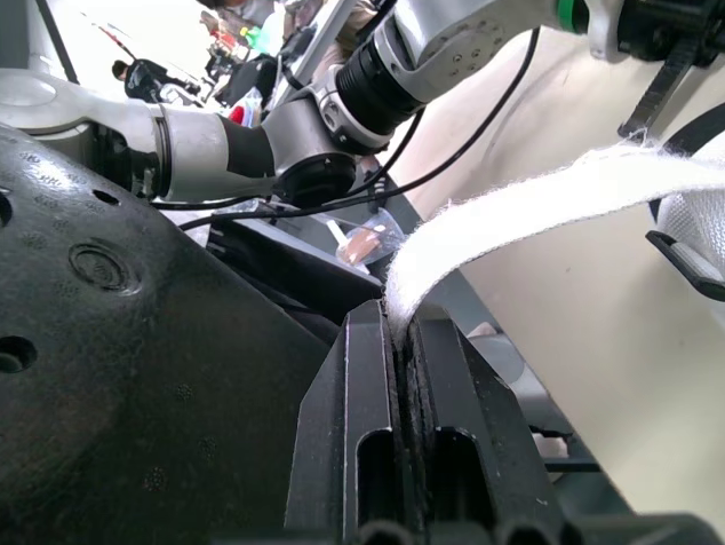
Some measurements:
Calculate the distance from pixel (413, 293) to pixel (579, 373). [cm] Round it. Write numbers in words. seventeen centimetres
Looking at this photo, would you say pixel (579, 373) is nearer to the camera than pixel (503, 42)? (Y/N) Y
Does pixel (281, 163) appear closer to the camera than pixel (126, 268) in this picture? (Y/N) N
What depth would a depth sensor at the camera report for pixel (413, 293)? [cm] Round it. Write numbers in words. eight centimetres
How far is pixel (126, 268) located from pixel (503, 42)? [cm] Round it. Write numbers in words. twenty-three centimetres
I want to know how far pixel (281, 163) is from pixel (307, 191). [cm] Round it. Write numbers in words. three centimetres
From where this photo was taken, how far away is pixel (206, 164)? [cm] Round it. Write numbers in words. thirty centimetres
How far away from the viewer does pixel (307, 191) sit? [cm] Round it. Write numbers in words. thirty-four centimetres
